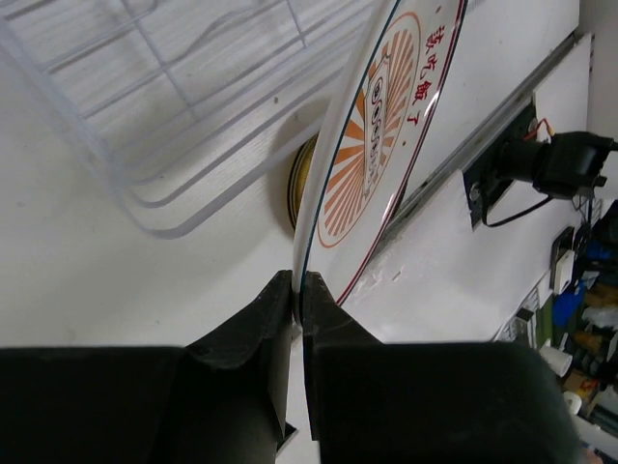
Q: Distance of point [210, 296] from the lens (centimeters)?
A: 35.3 centimeters
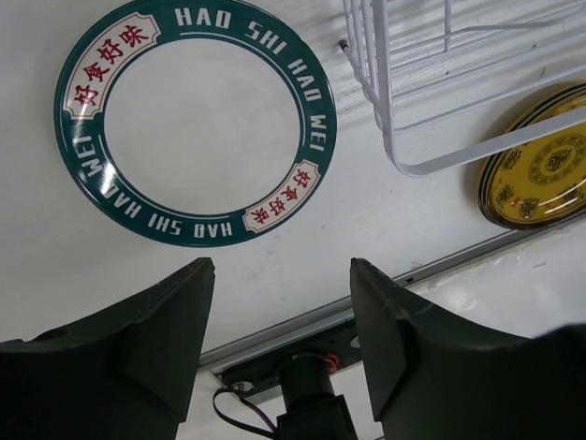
Q: Distance of point [339, 388] from the lens (centimeters)?
A: 55.3 centimeters
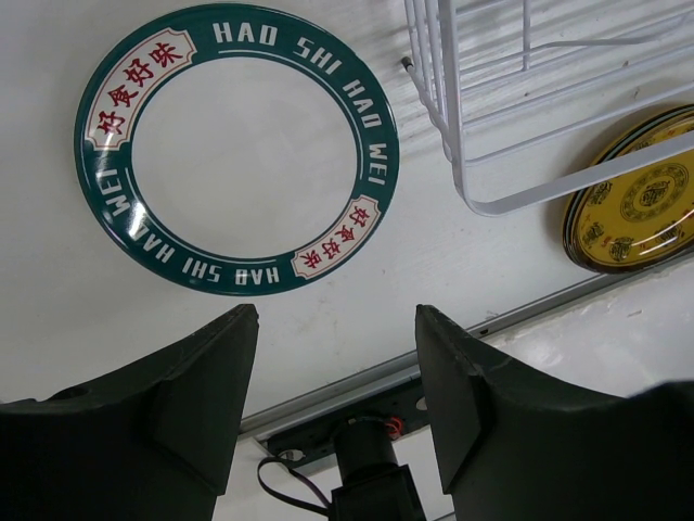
Q: Distance of point [285, 309] from the lens (centimeters)?
A: 35.1 centimeters
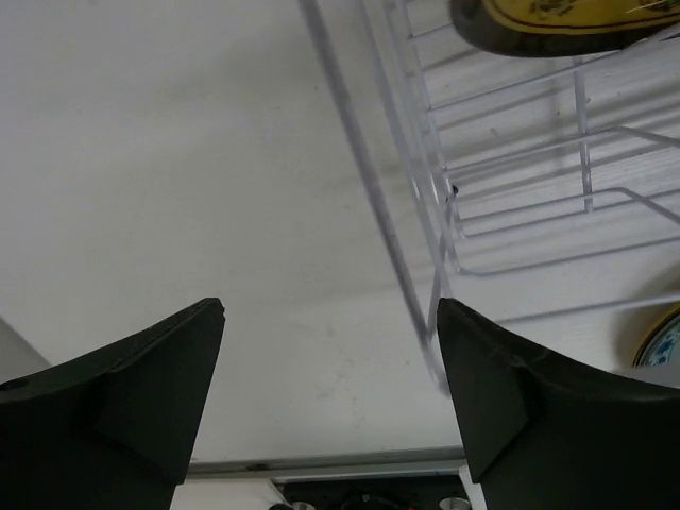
Q: Distance of point [45, 194] from the lens (centimeters)?
A: 27.7 centimeters
